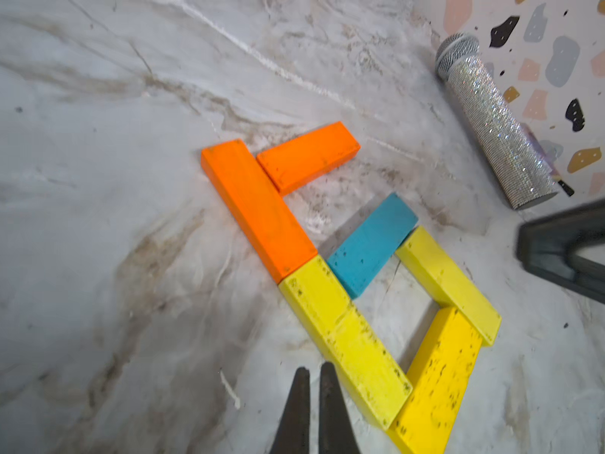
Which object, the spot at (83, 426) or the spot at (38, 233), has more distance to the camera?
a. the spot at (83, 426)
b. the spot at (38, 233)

b

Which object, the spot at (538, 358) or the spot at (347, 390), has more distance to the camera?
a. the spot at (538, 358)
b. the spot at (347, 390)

a

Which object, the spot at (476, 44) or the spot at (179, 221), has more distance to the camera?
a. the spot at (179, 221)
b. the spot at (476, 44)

b

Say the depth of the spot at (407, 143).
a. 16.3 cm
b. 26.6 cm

b

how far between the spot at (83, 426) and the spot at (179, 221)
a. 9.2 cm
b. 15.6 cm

a

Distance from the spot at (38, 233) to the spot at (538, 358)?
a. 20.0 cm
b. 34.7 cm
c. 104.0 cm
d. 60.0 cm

b

